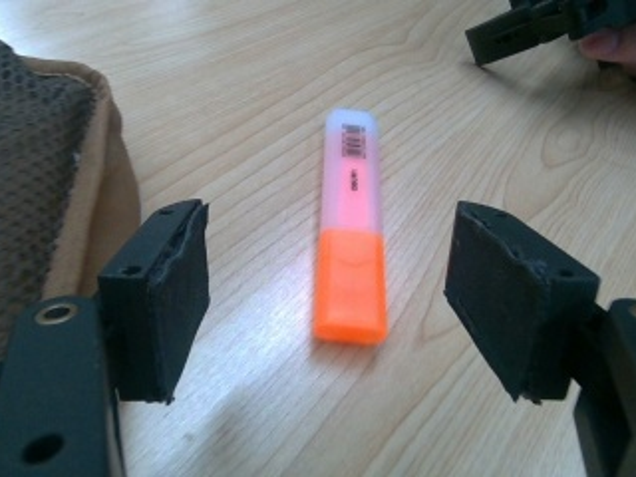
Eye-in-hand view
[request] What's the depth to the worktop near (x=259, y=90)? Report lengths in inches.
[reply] It's about 9.4 in away.
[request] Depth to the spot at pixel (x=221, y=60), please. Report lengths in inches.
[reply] Depth: 10.0 in.
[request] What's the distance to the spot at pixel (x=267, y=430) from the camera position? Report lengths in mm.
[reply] I'd say 131 mm.
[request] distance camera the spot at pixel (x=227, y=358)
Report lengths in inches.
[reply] About 5.7 in from the camera.
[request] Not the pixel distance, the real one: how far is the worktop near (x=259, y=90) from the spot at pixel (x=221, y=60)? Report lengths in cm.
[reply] ~3.7 cm
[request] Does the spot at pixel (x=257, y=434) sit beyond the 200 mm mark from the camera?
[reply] No.
